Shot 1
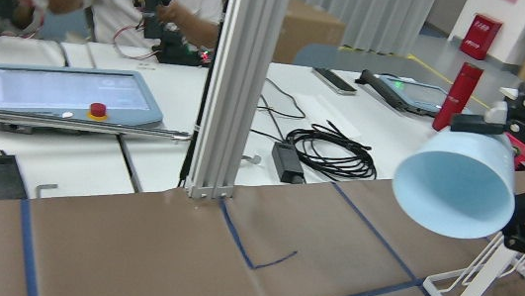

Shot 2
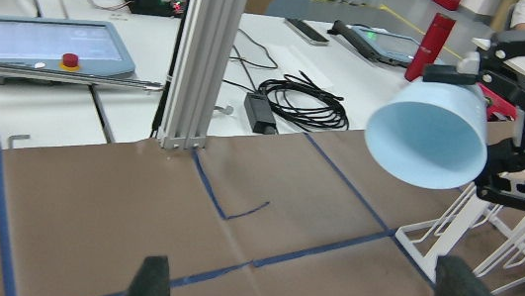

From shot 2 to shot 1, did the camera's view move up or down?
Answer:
up
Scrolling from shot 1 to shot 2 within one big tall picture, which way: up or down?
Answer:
down
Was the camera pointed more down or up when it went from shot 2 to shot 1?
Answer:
up
